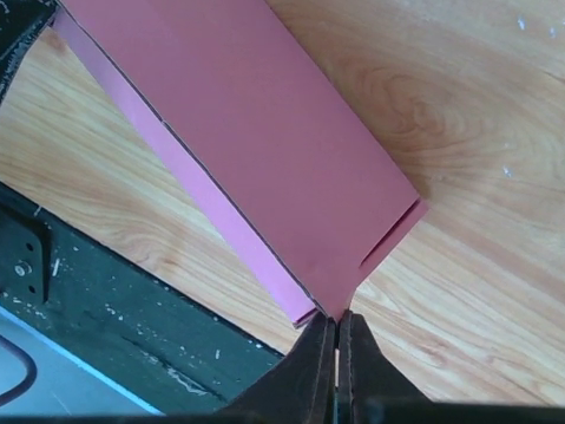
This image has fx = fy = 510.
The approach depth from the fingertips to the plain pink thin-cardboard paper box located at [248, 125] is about 4.2 cm.
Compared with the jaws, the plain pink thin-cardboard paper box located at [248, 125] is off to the left.
